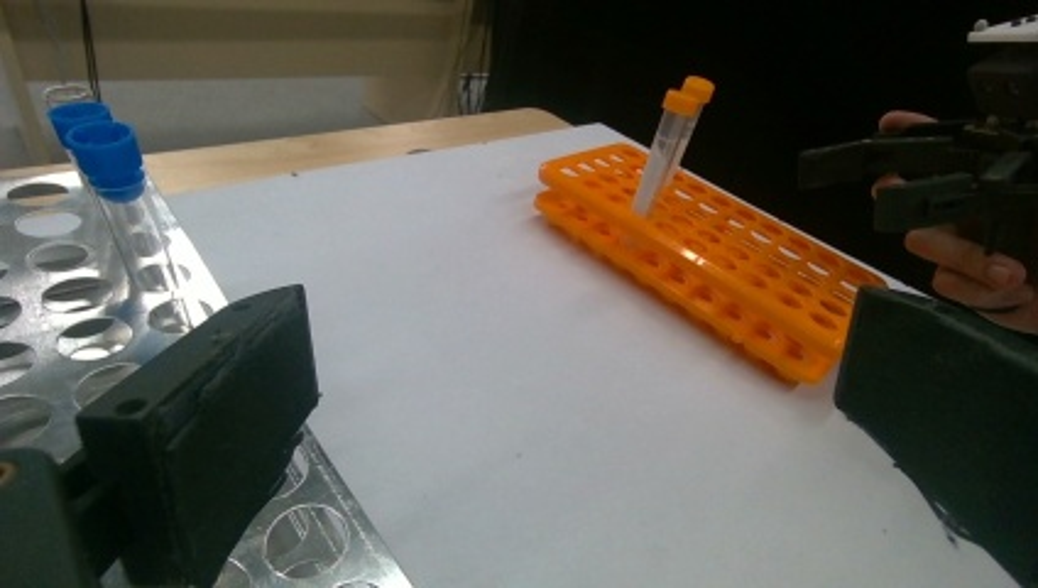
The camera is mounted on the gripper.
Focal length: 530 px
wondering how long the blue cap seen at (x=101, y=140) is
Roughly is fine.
Approximately 1 in.
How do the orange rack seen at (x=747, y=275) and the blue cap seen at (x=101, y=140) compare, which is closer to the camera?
The blue cap.
